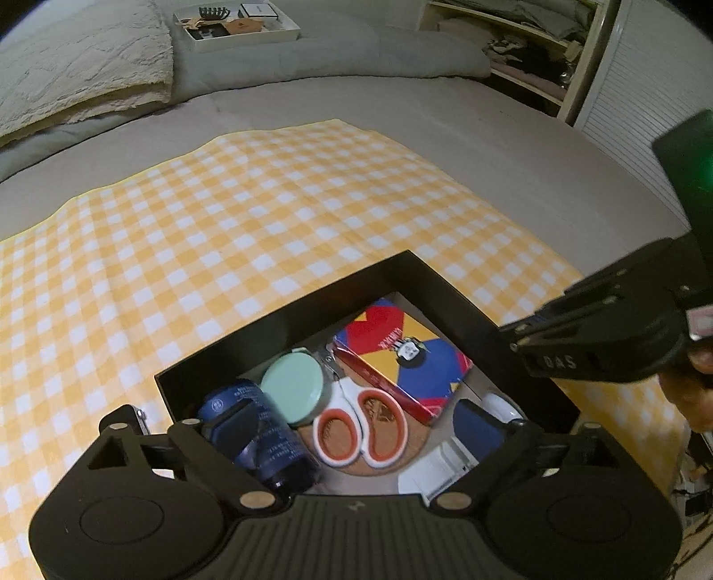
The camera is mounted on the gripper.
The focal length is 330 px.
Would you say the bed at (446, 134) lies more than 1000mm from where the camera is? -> no
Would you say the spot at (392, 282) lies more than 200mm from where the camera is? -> yes
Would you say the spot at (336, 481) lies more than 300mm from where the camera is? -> no
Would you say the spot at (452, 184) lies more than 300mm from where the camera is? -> yes
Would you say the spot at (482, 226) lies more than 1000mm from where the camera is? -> no
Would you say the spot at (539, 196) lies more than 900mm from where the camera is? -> no
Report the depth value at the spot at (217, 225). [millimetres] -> approximately 333mm
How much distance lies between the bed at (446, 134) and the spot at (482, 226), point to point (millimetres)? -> approximately 353mm
